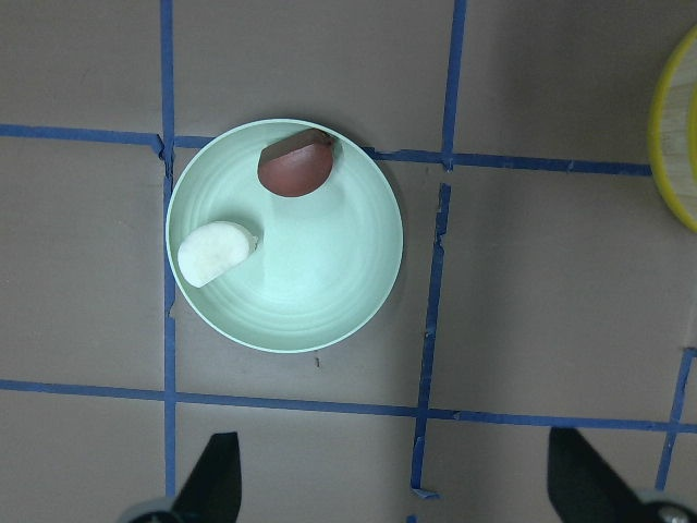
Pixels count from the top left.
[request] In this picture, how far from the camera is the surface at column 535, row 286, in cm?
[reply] 45.4 cm.
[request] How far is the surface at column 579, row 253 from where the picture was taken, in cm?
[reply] 44.7 cm.
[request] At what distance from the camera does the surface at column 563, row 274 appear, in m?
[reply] 0.451 m.
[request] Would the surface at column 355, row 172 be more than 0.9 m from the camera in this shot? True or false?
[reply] False.
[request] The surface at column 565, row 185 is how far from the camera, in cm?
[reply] 43.6 cm.
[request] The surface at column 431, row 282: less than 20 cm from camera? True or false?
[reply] False.
